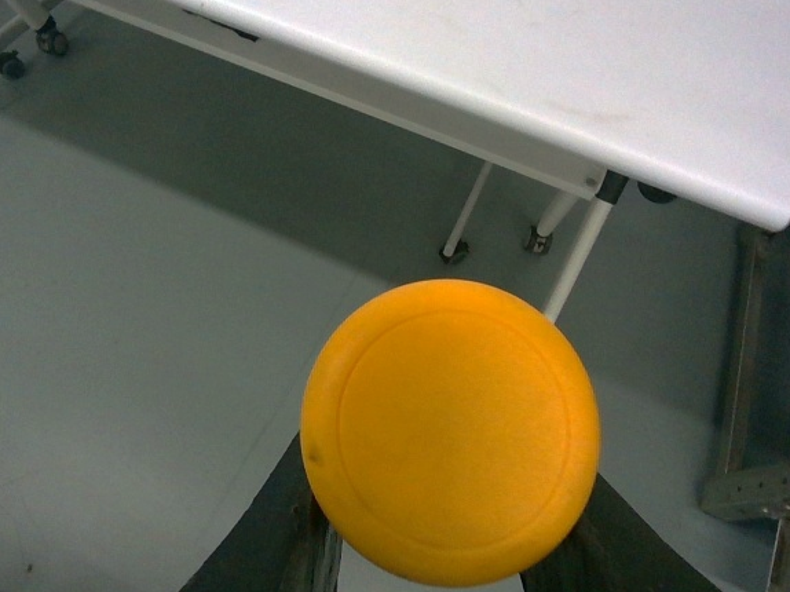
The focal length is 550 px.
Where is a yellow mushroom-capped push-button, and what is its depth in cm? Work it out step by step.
Position in the image: (450, 430)
Opposite edges: (300, 433), (600, 433)
Size in the image = 600 - 300 = 300 px
True size ≈ 3.7 cm
Distance = focal length * true size / size in the image = 550 * 3.7 / 300 = 6.8 cm
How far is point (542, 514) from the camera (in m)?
0.07
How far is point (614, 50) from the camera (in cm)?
47.6
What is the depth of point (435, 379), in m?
0.07
